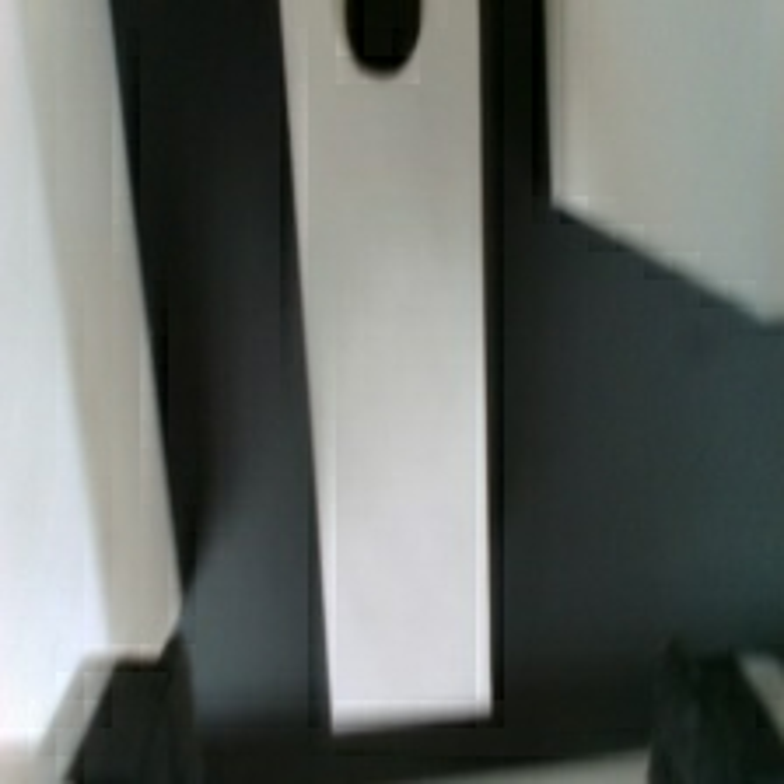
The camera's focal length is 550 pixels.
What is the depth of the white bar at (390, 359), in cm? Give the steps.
Real size ≈ 2.9 cm
Opposite edges: (311, 366), (482, 353)
Size in pixels = sqrt((482 - 311)^2 + (366 - 353)^2) = 171 px
Depth = focal length * real size / size in pixels = 550 * 2.9 / 171 = 9.3 cm
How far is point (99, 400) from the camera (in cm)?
10.4
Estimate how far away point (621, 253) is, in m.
0.12
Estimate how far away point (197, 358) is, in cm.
12.6
